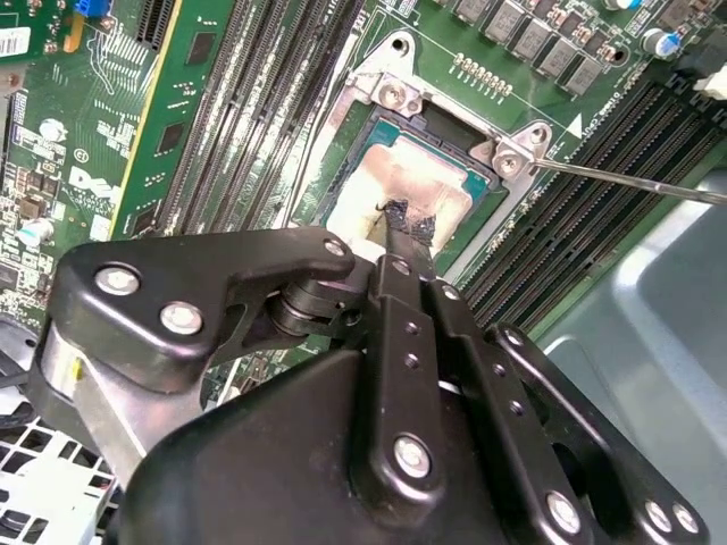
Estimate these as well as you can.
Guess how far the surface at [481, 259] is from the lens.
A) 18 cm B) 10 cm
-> A)
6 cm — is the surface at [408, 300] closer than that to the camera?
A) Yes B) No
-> B)
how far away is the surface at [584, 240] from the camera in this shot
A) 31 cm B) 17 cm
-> B)
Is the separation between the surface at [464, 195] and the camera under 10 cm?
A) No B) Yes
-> A)
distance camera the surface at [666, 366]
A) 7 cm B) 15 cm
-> B)
